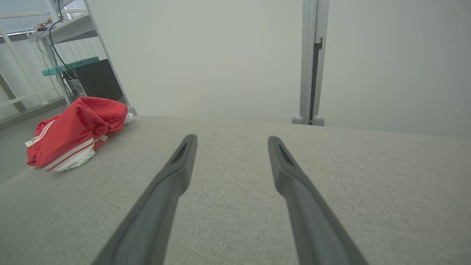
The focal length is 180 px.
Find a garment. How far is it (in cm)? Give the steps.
Pixel: (71, 134)
Edges: (63, 113), (91, 157)
Apparent size = sqrt((91 - 63)^2 + (157 - 113)^2) = 52 px
Physical size: about 10.1 cm
Distance from the camera = focal length * physical size / apparent size = 180 * 10.1 / 52 = 35.0 cm
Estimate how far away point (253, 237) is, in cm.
18.3
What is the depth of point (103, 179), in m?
0.301
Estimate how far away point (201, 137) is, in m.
0.382
